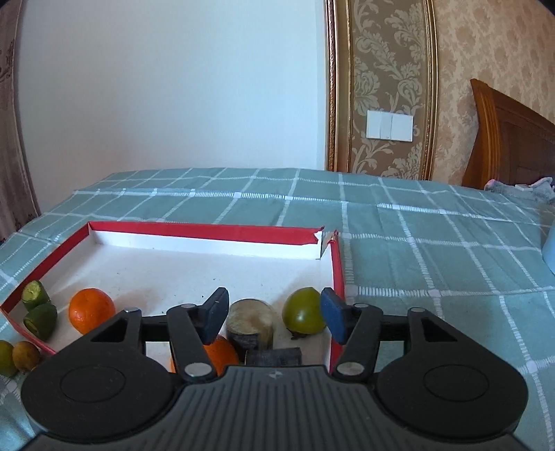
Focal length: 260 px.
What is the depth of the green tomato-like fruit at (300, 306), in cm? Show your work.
Actual size ≈ 3.6 cm
Edges: (298, 289), (306, 336)
Size in pixels = √((306 - 298)² + (336 - 289)²) = 48 px
Depth = focal length × actual size / size in pixels = 260 × 3.6 / 48 = 19.5 cm
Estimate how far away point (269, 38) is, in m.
0.651
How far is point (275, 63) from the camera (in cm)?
69.5
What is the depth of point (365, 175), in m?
0.543
